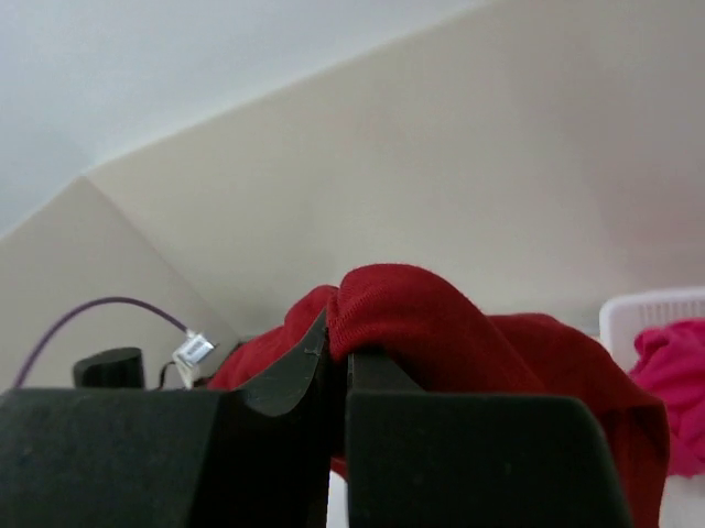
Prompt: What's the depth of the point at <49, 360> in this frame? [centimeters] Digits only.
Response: 78.9

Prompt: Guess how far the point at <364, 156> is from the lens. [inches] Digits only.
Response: 25.0

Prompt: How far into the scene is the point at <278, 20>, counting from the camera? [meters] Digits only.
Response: 0.579

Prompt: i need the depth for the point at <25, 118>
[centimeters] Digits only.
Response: 86.7

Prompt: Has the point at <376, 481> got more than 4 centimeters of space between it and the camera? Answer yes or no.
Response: no

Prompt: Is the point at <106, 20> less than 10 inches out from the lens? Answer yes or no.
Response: no

